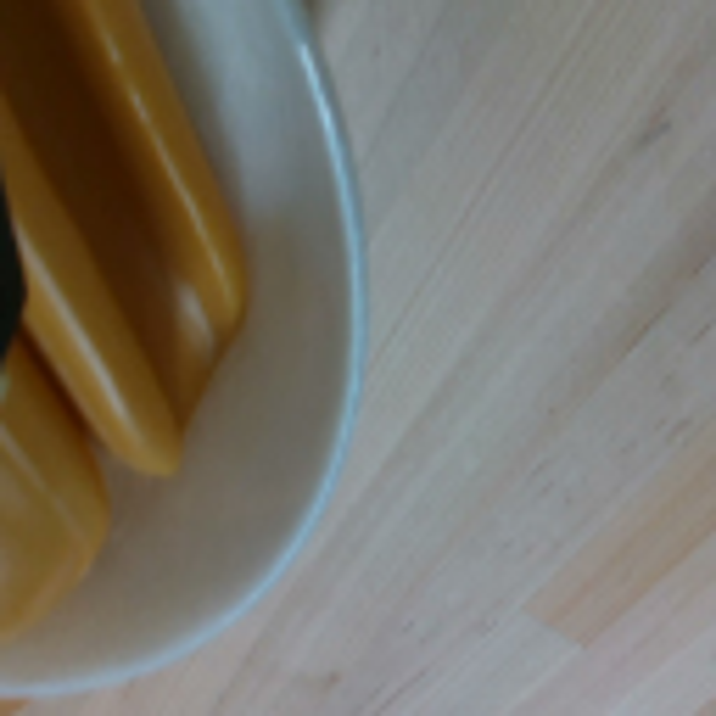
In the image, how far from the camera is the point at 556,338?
166 millimetres

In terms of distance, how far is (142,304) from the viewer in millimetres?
118

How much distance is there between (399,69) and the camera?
13.1 centimetres

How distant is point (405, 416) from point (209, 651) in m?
0.092

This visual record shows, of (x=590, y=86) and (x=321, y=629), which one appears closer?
(x=590, y=86)

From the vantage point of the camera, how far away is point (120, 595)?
0.395ft

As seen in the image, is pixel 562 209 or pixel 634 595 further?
pixel 634 595

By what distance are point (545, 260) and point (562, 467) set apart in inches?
2.06

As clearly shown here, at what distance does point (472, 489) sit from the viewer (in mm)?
190

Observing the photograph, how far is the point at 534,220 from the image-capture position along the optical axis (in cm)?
14.9

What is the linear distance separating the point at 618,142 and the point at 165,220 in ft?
0.297

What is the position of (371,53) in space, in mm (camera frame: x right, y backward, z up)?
(2, -129, 42)

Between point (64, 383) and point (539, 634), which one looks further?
point (539, 634)

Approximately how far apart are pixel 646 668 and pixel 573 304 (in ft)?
0.413

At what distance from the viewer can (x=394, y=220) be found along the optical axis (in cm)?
14.6

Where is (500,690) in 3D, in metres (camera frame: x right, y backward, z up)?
(0.049, -0.239, -0.086)

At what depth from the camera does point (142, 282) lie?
0.118m

